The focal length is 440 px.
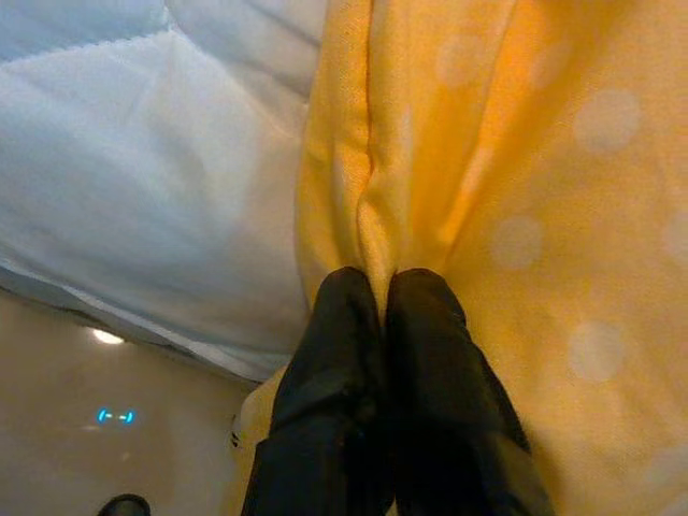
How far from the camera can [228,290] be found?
0.131 meters

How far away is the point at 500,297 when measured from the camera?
0.092 meters

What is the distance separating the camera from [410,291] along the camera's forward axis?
0.261 feet

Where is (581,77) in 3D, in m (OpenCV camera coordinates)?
(0.046, -0.035, 0.085)

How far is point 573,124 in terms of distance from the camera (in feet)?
0.281

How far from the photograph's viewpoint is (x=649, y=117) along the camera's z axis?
8.3 cm

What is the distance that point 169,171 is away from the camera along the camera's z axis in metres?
0.113

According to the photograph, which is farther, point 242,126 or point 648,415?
point 242,126

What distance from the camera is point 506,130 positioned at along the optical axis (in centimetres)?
9.3

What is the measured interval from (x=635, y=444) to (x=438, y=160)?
6.6 centimetres

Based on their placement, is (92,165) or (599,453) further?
(92,165)

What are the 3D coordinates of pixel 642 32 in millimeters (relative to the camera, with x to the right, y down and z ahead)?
(56, -42, 82)

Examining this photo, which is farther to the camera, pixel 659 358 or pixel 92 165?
pixel 92 165

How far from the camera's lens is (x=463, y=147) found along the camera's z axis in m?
0.094

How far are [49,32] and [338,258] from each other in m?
0.085

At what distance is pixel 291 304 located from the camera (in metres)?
0.131

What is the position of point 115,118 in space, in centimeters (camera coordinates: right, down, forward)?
(-5.8, -3.5, 11.1)

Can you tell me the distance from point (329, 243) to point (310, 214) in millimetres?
11

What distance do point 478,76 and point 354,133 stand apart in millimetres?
28

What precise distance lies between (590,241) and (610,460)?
41 millimetres
